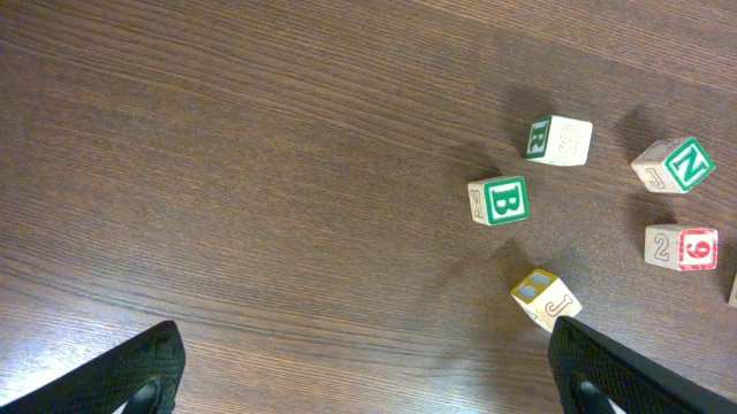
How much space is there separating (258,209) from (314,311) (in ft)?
0.28

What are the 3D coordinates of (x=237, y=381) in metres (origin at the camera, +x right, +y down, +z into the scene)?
(-0.100, 0.131, 0.280)

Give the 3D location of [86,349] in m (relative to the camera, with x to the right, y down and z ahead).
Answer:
(-0.206, 0.103, 0.269)

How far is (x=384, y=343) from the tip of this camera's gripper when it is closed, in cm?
20.5

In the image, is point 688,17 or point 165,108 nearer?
point 165,108

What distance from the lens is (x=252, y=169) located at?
10.66 inches

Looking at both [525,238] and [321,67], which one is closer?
[321,67]

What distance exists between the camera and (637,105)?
0.29 meters

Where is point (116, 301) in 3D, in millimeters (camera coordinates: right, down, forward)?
(-184, 68, 269)

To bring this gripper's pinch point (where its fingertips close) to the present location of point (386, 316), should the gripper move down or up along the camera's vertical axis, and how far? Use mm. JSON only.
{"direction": "down", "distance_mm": 50}

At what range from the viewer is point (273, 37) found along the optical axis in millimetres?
266

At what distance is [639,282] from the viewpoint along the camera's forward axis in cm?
30.1

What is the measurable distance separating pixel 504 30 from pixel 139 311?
0.34 m

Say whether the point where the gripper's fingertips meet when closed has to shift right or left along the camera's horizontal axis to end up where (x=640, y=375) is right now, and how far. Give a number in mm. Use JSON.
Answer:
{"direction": "right", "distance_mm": 49}

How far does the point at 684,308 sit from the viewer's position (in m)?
0.31

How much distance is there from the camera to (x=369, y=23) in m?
0.27

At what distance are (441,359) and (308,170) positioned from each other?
0.587ft

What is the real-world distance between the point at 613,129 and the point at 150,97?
347mm

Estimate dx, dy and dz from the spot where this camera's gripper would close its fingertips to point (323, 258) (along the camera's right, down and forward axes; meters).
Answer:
(-0.034, 0.004, 0.184)

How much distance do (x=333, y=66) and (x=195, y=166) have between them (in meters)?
0.12

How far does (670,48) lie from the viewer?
0.29m

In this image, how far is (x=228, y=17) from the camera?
0.26 meters

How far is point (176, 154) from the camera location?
0.872 feet

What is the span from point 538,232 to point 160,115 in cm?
29.4
